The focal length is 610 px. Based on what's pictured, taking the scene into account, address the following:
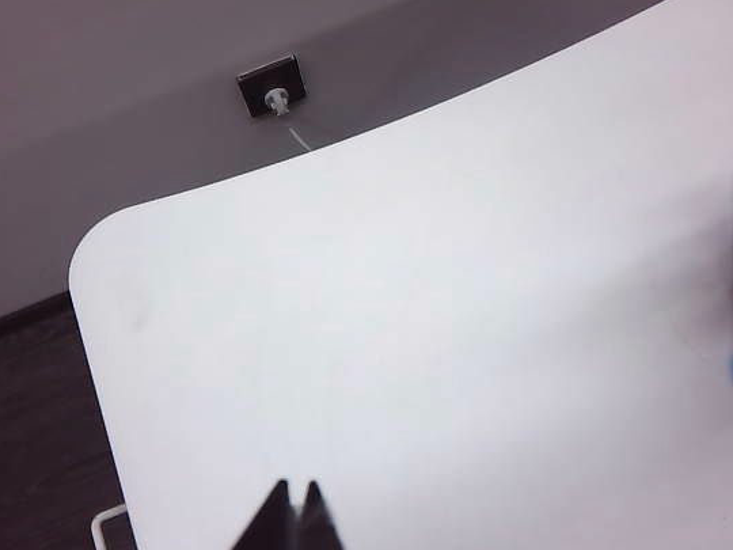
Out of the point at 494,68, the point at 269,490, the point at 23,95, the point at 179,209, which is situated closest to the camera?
the point at 269,490

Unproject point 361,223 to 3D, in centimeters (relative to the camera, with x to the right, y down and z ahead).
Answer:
(-0.3, -3.5, 42.0)

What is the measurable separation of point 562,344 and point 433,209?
0.395ft

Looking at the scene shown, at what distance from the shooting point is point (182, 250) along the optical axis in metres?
0.424

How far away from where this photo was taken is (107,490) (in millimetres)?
1037

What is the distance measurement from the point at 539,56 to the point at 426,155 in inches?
28.20

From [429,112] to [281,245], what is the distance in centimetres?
14.6

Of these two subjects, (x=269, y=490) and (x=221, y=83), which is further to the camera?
(x=221, y=83)

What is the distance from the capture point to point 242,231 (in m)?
0.426

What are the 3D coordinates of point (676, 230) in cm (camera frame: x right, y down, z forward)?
(19.7, -2.9, 39.7)

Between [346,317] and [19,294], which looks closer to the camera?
[346,317]

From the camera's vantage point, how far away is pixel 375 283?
404mm

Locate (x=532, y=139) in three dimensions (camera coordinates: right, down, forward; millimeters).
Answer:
(116, -95, 433)

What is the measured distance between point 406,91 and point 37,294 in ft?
2.424

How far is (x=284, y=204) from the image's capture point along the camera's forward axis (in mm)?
431

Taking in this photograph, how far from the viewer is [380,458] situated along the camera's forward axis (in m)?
0.363

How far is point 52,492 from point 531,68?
102.1 cm

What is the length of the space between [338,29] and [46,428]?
2.756ft

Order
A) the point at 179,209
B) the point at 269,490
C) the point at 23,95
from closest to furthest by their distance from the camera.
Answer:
1. the point at 269,490
2. the point at 179,209
3. the point at 23,95

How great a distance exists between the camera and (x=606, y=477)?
0.348m

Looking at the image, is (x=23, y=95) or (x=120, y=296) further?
(x=23, y=95)

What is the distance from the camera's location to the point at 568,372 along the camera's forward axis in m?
0.371

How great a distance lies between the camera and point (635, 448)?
0.352 m
